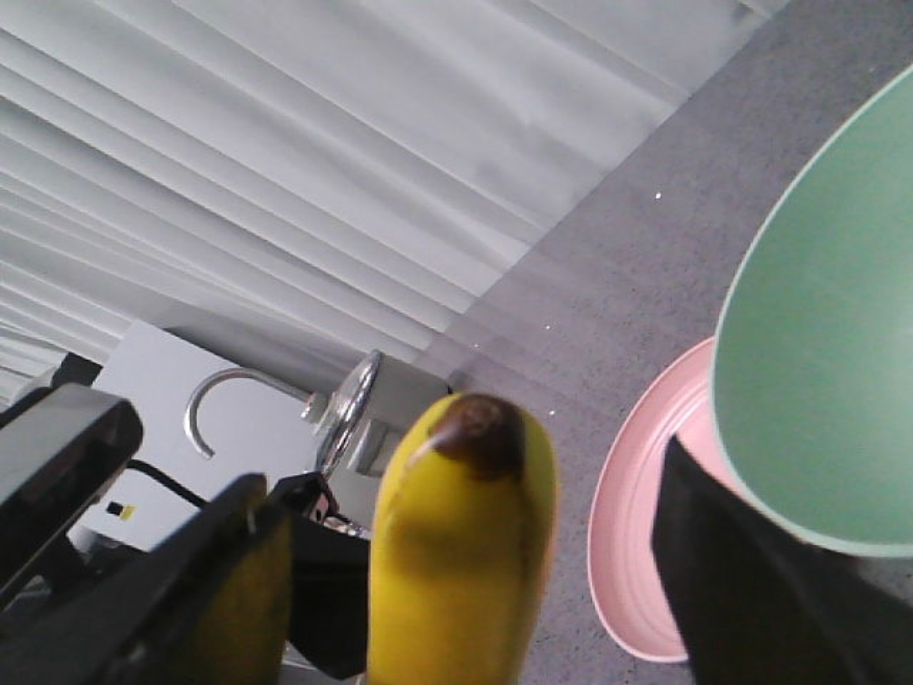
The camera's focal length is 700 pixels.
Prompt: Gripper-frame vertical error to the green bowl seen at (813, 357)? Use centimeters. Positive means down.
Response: 5.0

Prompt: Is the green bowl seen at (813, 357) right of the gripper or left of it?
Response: right

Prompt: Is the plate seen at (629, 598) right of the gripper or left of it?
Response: right

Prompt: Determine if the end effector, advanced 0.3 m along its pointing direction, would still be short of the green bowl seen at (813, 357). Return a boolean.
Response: false

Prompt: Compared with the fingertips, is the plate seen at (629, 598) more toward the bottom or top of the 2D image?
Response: bottom

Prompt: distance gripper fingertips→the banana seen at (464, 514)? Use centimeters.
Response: 0.5

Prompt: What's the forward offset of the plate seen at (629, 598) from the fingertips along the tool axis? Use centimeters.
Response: 24.6

